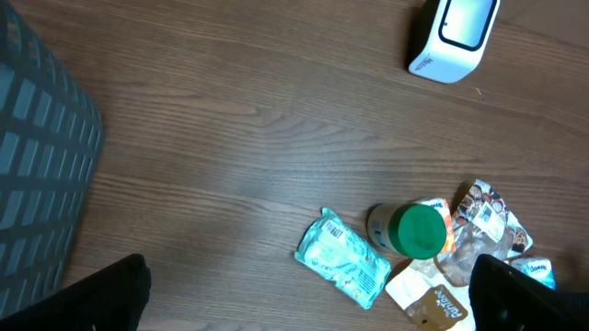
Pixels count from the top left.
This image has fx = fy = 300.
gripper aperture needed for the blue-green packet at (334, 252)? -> 7 centimetres
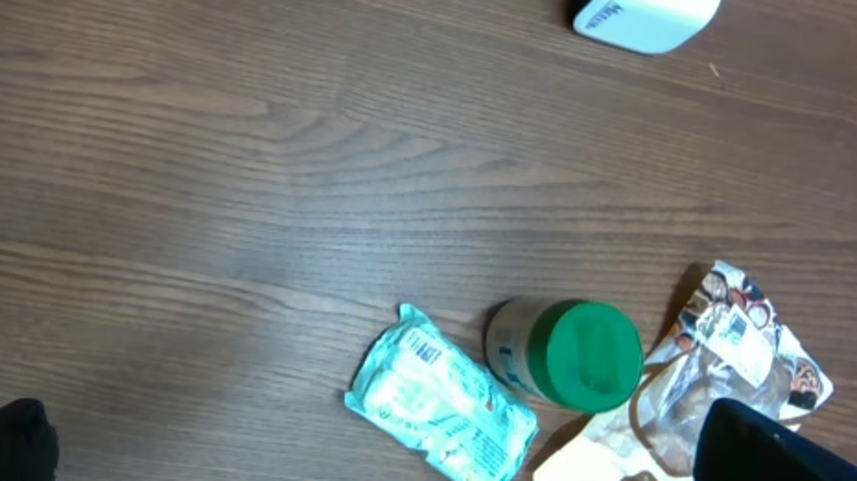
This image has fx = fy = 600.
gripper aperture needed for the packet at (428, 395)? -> 7 centimetres
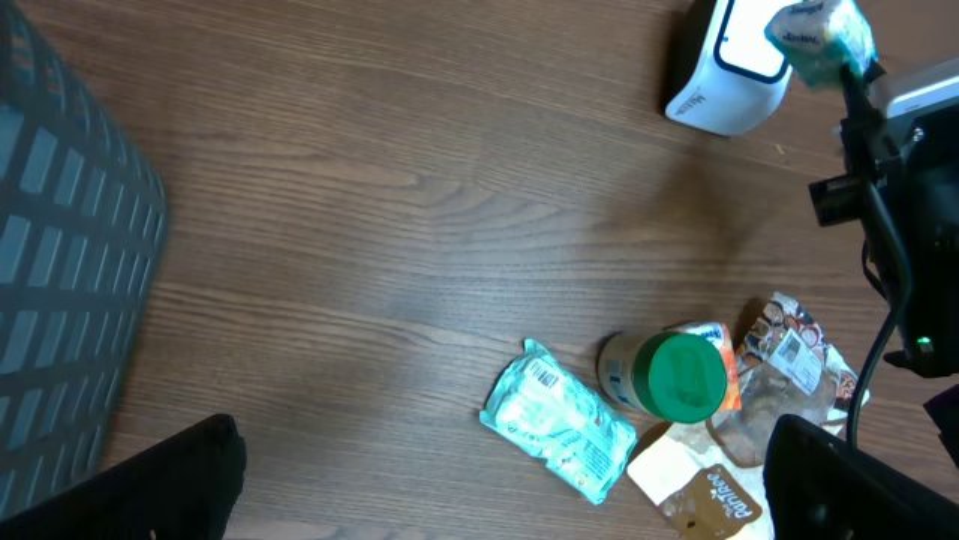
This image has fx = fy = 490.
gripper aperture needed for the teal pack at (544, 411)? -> 7 centimetres
